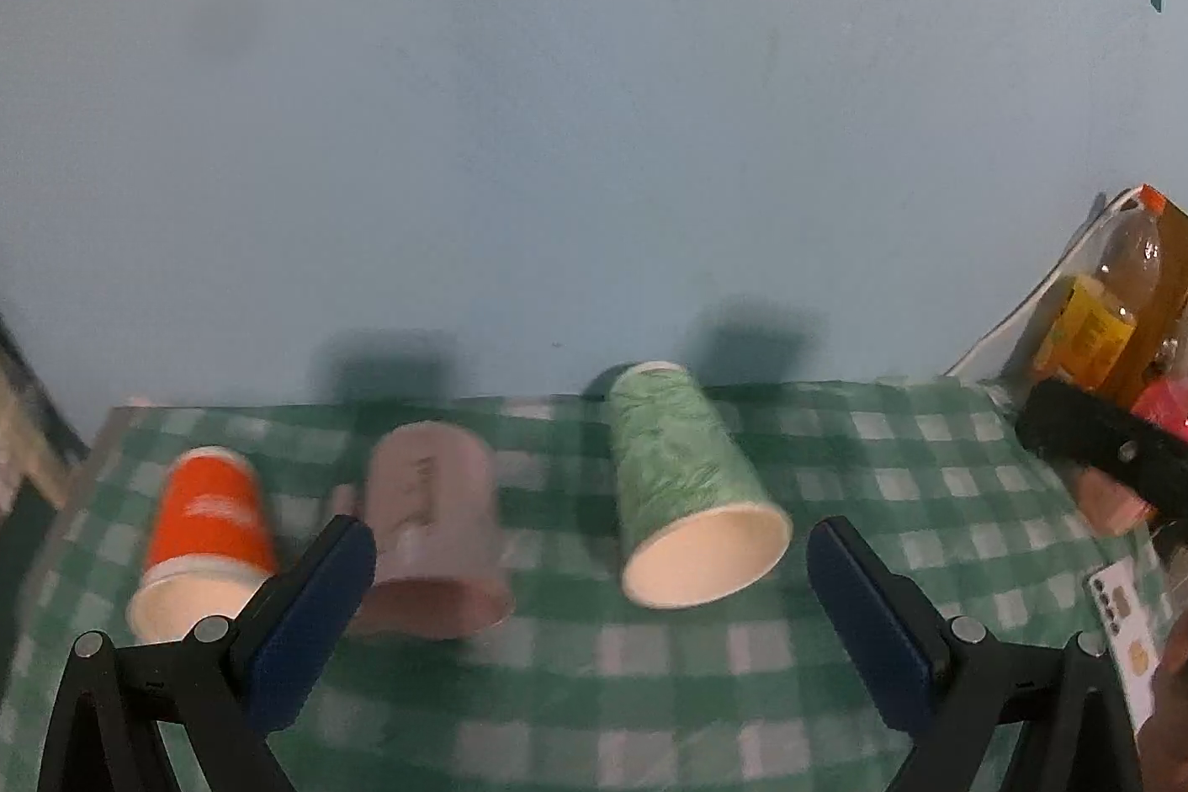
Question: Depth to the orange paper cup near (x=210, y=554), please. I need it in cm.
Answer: Approx. 18.0 centimeters

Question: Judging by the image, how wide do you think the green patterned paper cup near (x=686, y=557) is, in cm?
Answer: Approx. 7.1 centimeters

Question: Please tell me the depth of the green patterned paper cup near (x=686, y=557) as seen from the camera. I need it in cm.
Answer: Approx. 27.4 centimeters

